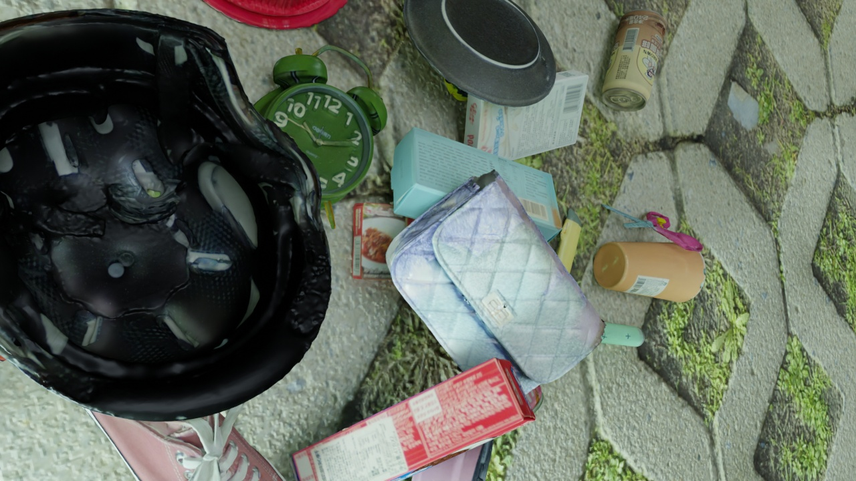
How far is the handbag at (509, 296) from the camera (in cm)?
55.9
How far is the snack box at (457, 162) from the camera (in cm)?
62.2
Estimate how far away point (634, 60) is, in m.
0.743
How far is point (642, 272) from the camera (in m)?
0.728
